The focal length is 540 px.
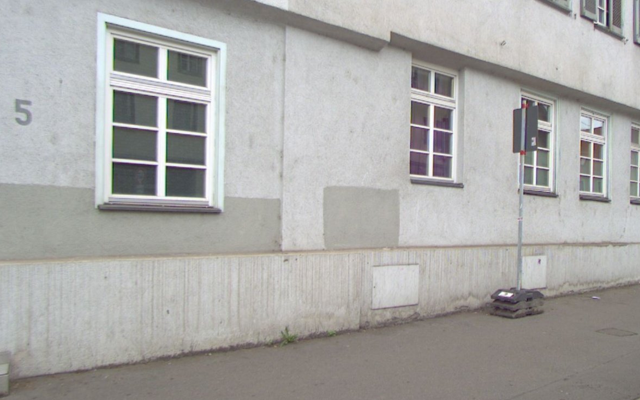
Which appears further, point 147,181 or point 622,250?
point 622,250

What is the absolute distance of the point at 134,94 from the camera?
5.33 m

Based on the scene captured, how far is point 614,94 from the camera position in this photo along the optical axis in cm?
994

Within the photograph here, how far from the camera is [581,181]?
9.77 meters

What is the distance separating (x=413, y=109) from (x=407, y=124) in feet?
2.08

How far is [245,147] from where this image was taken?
233 inches

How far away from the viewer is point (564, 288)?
9.23m

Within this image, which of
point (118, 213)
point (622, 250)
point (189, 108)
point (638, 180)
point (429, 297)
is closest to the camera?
point (118, 213)

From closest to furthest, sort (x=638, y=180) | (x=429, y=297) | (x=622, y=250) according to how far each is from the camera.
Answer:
1. (x=429, y=297)
2. (x=622, y=250)
3. (x=638, y=180)

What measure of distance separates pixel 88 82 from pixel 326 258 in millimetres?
2937

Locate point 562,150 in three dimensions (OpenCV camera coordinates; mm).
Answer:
(4349, -863, 9429)

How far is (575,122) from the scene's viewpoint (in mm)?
9683

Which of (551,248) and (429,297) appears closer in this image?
(429,297)

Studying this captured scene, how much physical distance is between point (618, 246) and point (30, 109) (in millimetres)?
10193

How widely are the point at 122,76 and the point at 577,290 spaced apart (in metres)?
8.18

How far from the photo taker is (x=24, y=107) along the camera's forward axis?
15.6 feet

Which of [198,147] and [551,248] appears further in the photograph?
[551,248]

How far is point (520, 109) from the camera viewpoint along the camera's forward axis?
7809mm

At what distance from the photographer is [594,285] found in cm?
978

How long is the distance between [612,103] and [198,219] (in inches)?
345

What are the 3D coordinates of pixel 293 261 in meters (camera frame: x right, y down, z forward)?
(-0.28, 0.65, 5.99)

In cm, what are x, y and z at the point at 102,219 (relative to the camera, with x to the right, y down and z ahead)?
(-196, 17, 510)

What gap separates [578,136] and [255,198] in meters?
6.79
